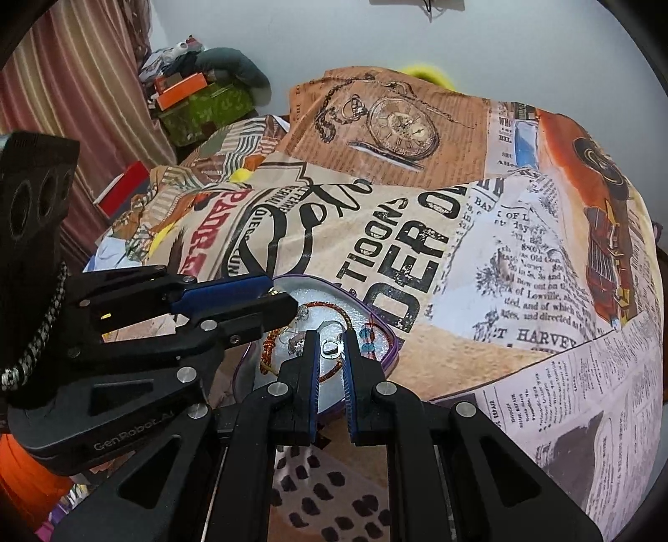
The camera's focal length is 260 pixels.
Is the spot at pixel (508, 235) more distant from the camera than 50 cm? Format: JSON
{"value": false}
How far away does the spot at pixel (140, 389) sit from the point where this was shot (centimeters)? Format: JSON
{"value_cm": 6.2}
Tell me the distance between the camera and the spot at pixel (106, 302). [centimeters] Format: JSON
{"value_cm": 9.3}
Does the spot at pixel (423, 395) lie farther from the camera than the spot at pixel (131, 171)? Format: JSON
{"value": false}
For this image, is the camera closer to the spot at pixel (488, 373) or not, when compared with the spot at pixel (448, 247)? Format: JSON
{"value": true}
How much distance lies between the spot at pixel (423, 395) and the spot at pixel (131, 171), point to point (centimeters)? Format: JSON
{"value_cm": 124.5}
